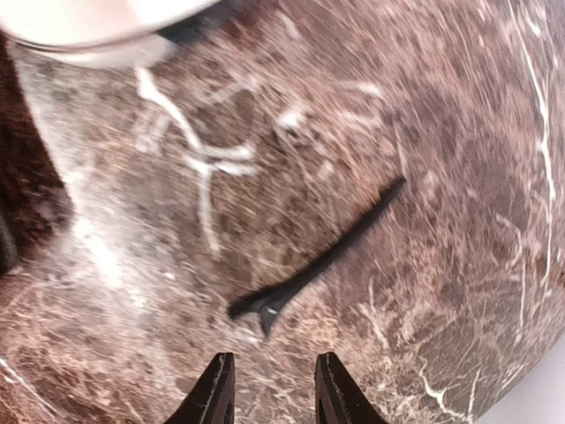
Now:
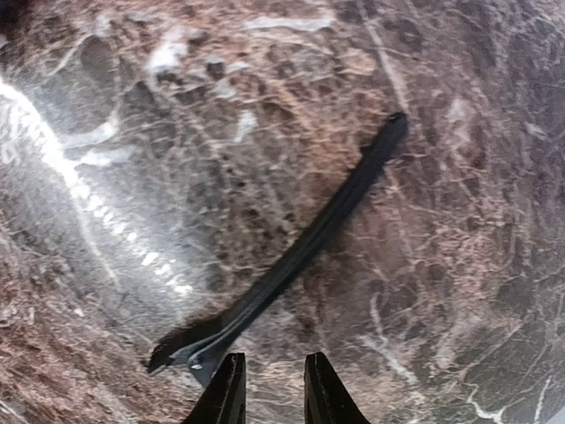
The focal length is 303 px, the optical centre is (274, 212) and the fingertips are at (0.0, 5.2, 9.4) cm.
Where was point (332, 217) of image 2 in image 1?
[359, 228]
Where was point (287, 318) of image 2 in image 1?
[321, 286]
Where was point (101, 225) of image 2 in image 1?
[217, 211]
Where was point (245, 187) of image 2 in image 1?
[318, 203]
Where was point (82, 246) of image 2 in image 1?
[195, 223]
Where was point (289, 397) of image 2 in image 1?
[306, 351]
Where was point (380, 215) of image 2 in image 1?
[383, 229]
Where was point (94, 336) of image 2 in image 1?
[175, 296]
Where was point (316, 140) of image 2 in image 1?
[359, 184]
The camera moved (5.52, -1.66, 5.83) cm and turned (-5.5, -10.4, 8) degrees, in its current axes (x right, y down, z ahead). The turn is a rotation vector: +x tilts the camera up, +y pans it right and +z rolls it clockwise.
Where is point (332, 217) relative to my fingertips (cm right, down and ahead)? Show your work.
In image 1: (359, 228)
Lens distortion: small
Without the rotation = (359, 228) rotated by (5.5, 10.4, -8) degrees = (422, 182)
Disparity in x = 422 − 332 = 90 px
Pixels from centre = 422 − 274 = 148 px
Depth = (focal length × move right − pixels from centre × move ahead) ÷ disparity = (303 × 5.52 − 148 × 5.83) ÷ 90 = (1672.56 − 862.84) ÷ 90 = 809.72 ÷ 90 = 9.0 cm
Right of the camera = (x − centre x) × depth ÷ focal length = (332 − 274) × 9.0 ÷ 303 = 1.7 cm
Down from the camera = (y − centre y) × depth ÷ focal length = (217 − 212) × 9.0 ÷ 303 = 0.1 cm
Offset = (right, down, depth) − fingertips = (1.7, 0.1, 9.0) − (0.0, 5.2, 9.4) = (1.7, -5.1, -0.4) cm
Between the fingers? no
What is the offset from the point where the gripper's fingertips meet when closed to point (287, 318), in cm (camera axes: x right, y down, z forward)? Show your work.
In image 1: (321, 286)
Lens distortion: small
Without the rotation = (321, 286) rotated by (5.5, 10.4, -8) degrees = (386, 247)
Disparity in x = 386 − 287 = 99 px
Pixels from centre = 386 − 274 = 112 px
Depth = (focal length × move right − pixels from centre × move ahead) ÷ disparity = (303 × 5.52 − 112 × 5.83) ÷ 99 = (1672.56 − 652.96) ÷ 99 = 1019.6 ÷ 99 = 10.3 cm
Right of the camera ≈ 0.5 cm
Down from the camera ≈ 3.8 cm
Offset = (right, down, depth) − fingertips = (0.5, 3.8, 10.3) − (0.0, 5.2, 9.4) = (0.5, -1.4, 0.9) cm
Between the fingers? maybe
